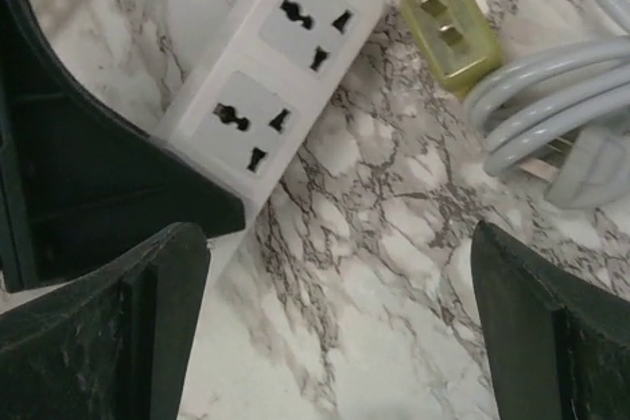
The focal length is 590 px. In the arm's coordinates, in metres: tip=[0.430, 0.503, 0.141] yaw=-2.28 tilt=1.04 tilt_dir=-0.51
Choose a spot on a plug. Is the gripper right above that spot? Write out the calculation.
Plug: pixel (458, 41)
Where the gripper would land: (432, 237)
Error right in the image ≈ 0.022 m
Error up in the image ≈ 0.073 m
Image right, in the arm's axes = (cos(yaw), sin(yaw)) = (cos(-2.28), sin(-2.28)) = (-0.651, -0.759)
Image up, in the arm's axes = (-sin(yaw), cos(yaw)) = (0.759, -0.651)
Move = error right × image right + error up × image up = 0.022 × (-0.651, -0.759) + 0.073 × (0.759, -0.651) = (0.041, -0.064) m
Target = tip + move = (0.430, 0.503) + (0.041, -0.064) = (0.471, 0.439) m
Length of the move = √(0.041² + (-0.064)²) = 0.076 m
Lined up (within 0.02 m)? 0.076 ≥ 0.02, so no
